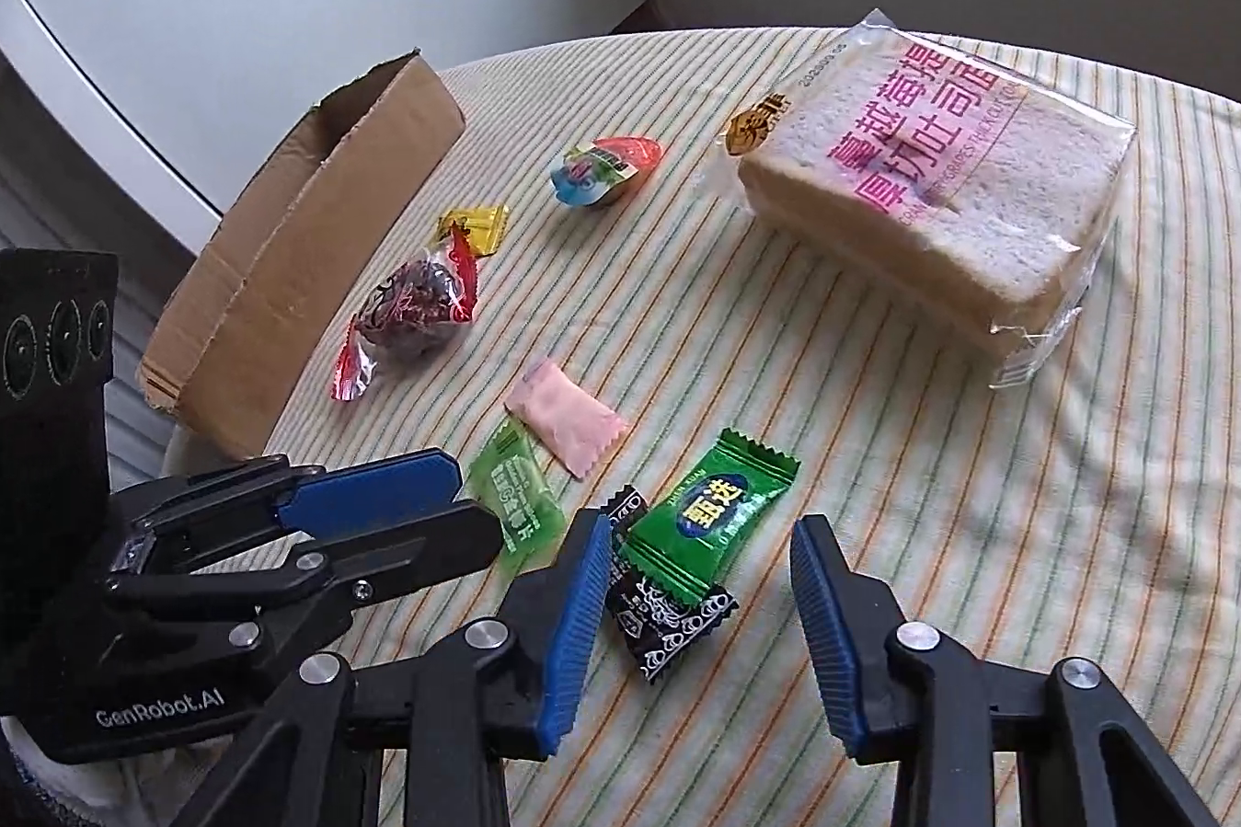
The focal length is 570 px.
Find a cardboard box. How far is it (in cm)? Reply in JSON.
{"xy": [238, 332], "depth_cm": 20.6}
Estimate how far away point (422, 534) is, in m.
0.12
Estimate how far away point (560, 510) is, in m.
0.15
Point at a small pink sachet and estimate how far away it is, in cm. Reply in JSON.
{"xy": [576, 428], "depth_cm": 16.9}
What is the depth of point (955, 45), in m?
0.21
